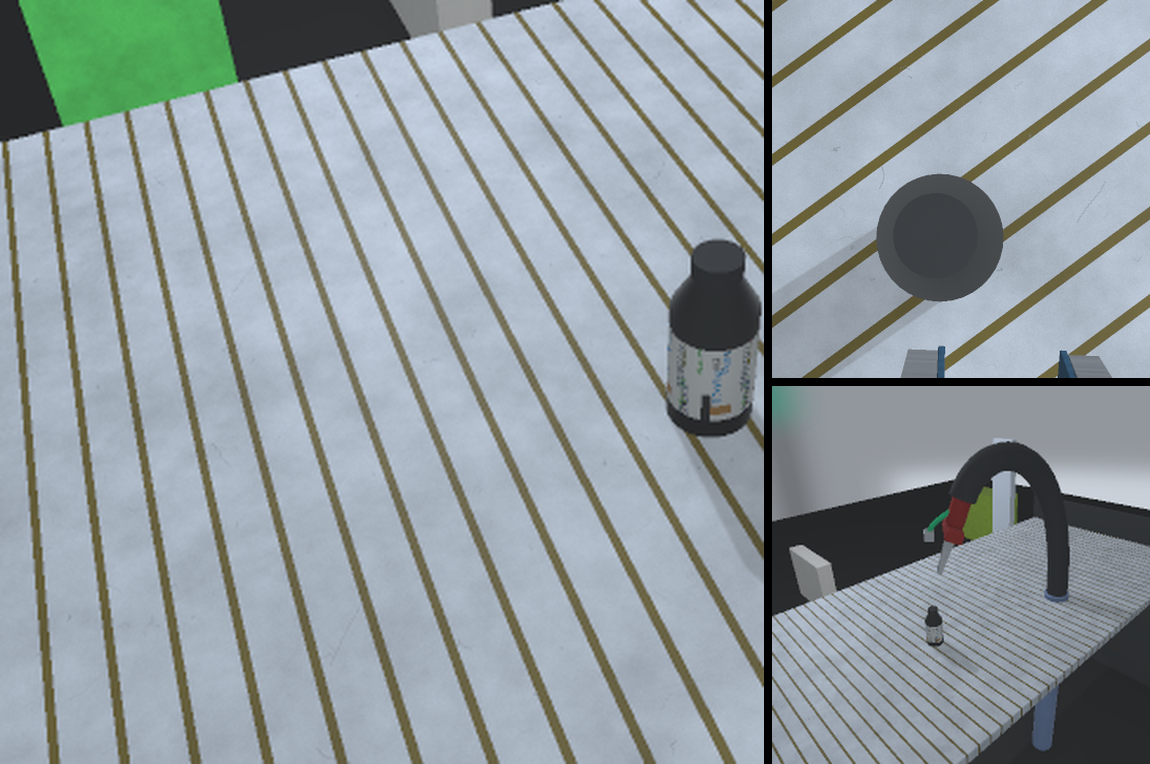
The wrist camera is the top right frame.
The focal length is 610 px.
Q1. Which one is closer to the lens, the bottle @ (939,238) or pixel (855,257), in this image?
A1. the bottle @ (939,238)

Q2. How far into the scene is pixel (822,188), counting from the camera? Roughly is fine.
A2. 339 millimeters

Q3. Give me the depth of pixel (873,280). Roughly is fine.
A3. 334 millimeters

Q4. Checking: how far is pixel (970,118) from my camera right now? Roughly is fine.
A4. 342 millimeters

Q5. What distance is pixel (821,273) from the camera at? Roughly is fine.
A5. 334 millimeters

